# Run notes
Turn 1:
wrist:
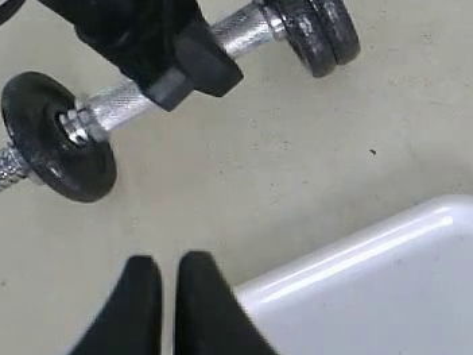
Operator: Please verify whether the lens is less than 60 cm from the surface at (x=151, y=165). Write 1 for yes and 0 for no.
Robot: 1
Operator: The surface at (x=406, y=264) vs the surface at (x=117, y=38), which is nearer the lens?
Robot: The nearer one is the surface at (x=117, y=38).
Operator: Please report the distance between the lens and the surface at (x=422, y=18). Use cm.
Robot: About 44.2 cm.
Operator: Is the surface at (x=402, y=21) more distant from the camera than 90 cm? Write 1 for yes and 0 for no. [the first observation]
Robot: 0
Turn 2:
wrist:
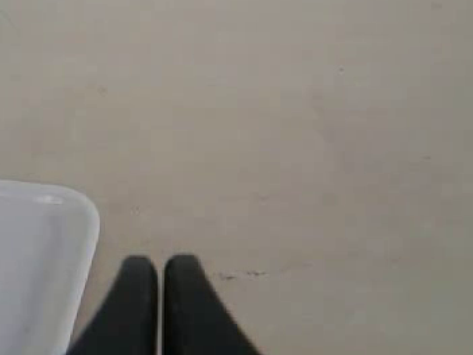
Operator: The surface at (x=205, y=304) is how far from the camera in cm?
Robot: 9.9 cm, roughly.
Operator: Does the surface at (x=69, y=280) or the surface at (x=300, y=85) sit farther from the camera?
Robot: Farther: the surface at (x=300, y=85)
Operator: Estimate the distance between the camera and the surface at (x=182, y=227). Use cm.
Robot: About 37.8 cm from the camera.
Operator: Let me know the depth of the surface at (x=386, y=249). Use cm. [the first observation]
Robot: Approximately 38.7 cm.
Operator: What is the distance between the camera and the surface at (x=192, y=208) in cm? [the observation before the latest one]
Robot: Estimated at 42.5 cm.
